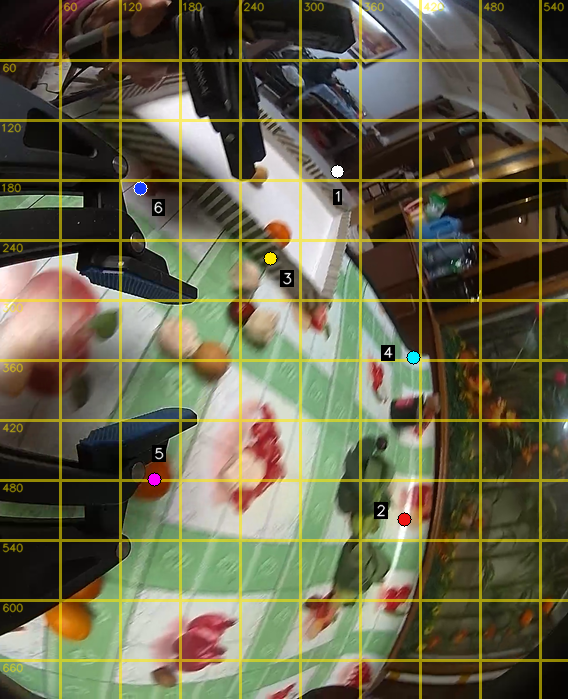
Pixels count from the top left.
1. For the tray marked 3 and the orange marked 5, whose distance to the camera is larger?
The tray
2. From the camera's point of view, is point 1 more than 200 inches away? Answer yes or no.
No
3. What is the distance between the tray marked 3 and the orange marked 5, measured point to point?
8.8 inches
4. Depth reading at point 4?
23.0 inches
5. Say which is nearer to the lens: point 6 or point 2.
Point 6
